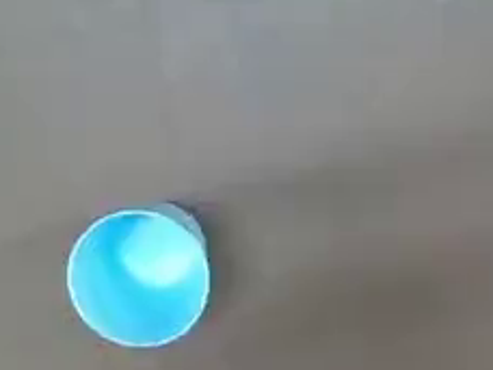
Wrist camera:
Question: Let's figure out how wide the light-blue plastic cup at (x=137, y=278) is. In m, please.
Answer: I'd say 0.086m.

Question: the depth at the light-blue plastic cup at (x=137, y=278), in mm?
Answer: The light-blue plastic cup at (x=137, y=278) sits about 526mm away.

